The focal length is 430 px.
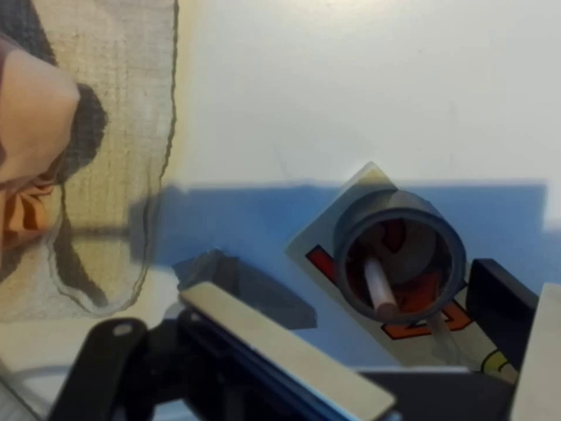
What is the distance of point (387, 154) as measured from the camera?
179mm

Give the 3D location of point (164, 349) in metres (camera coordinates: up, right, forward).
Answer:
(-0.034, -0.029, 0.106)

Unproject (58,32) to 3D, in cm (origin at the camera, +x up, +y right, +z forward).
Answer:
(7.2, -9.0, 17.3)

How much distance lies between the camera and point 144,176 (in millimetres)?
189

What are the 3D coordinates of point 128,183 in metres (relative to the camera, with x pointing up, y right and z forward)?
(0.012, -0.068, 0.190)

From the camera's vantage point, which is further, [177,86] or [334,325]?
[334,325]

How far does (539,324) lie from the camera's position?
0.340 ft

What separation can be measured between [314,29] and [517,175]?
101mm

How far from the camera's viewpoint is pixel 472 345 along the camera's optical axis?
0.193 m

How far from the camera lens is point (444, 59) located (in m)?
0.167

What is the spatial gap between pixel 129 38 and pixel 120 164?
0.170ft

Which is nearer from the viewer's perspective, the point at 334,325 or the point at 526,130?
the point at 526,130

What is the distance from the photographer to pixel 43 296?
0.621 ft

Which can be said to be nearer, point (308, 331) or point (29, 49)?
point (29, 49)

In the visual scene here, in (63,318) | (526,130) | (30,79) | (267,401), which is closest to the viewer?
(267,401)

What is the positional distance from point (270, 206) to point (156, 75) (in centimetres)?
7.2

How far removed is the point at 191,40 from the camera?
174 mm

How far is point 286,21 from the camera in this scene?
16.9cm

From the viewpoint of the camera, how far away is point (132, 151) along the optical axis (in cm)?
18.5

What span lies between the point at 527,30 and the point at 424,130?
5.0 cm

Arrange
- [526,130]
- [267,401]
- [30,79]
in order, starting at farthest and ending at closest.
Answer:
1. [526,130]
2. [30,79]
3. [267,401]

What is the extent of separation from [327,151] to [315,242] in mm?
40

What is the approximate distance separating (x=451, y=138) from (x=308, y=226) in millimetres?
69
